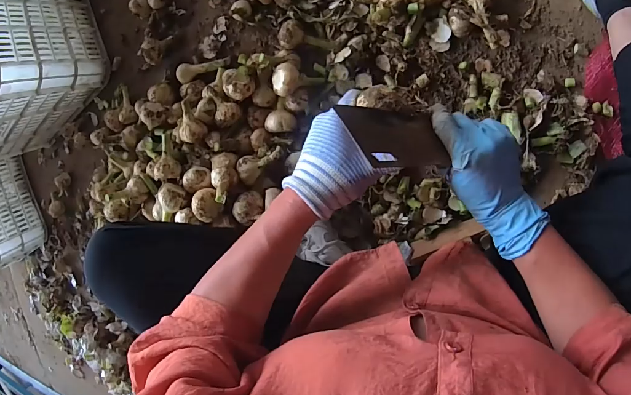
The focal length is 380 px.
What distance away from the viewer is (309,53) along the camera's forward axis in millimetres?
645

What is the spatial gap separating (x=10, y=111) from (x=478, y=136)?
2.837 feet

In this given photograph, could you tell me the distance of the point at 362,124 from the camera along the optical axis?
274mm

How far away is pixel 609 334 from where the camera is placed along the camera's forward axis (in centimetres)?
23.4

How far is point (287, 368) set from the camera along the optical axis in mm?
259

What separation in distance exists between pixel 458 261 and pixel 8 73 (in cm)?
81.2

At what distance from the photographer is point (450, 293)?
1.111ft

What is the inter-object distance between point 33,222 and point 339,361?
4.011ft

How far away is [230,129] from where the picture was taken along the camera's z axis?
0.689 m

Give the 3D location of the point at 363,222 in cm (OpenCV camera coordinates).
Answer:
(8.9, 4.7, 69.7)

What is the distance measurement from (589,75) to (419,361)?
55.1 centimetres

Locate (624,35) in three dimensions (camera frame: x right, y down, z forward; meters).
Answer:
(0.401, -0.214, 0.336)

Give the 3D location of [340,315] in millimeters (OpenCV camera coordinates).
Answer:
(26, 123, 380)

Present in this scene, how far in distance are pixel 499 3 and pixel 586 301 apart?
0.503m

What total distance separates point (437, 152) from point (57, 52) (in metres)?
0.848

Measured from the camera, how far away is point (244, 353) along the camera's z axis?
310mm

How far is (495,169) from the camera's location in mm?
303

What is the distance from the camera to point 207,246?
0.466 meters
